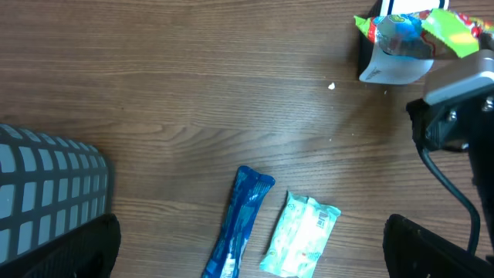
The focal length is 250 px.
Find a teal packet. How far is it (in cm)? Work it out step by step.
Location: (307, 219)
Endpoints: (275, 229), (323, 248)
Apparent size = sqrt((323 - 275)^2 + (248 - 229)^2) = 52 px
Physical size ≈ 7.5 cm
Distance from the camera = focal length * physical size / apparent size = 250 * 7.5 / 52 = 36.1 cm
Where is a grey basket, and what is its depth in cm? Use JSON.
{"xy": [55, 170], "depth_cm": 25.3}
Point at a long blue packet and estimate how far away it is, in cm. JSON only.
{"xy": [255, 184], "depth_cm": 37.7}
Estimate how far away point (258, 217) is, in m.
0.41
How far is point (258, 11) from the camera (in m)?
0.43
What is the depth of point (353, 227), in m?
0.40
